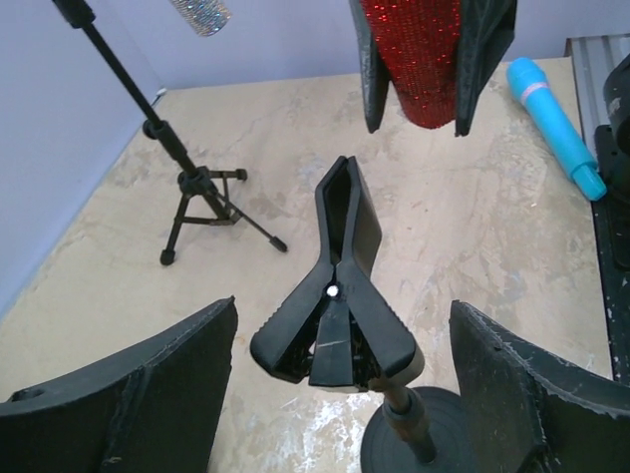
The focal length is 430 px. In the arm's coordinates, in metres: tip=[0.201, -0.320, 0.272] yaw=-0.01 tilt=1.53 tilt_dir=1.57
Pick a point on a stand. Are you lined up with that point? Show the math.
Stand: pixel (195, 179)
Going straight down, the gripper lands at: (342, 313)
Gap right in the image ≈ -0.219 m
Gap up in the image ≈ 0.279 m
Image right, in the arm's axes = (cos(yaw), sin(yaw)) = (cos(-0.01), sin(-0.01)) = (1.000, -0.010)
Image up, in the arm's axes = (-sin(yaw), cos(yaw)) = (0.010, 1.000)
Move = gap right × image right + gap up × image up = -0.219 × (1.000, -0.010) + 0.279 × (0.010, 1.000) = (-0.216, 0.281) m
New position = tip + move = (0.201, -0.320) + (-0.216, 0.281) = (-0.015, -0.039) m
Length of the move = √((-0.216)² + 0.281²) = 0.354 m
Lined up (within 0.02 m)? 0.354 ≥ 0.02, so no
